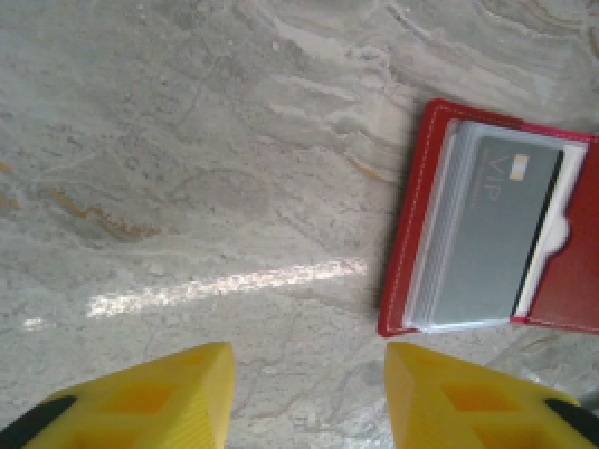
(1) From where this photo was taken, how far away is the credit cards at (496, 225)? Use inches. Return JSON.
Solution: {"estimate_in": 7}
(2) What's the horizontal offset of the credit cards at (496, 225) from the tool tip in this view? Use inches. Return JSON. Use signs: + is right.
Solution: {"right_in": 3}
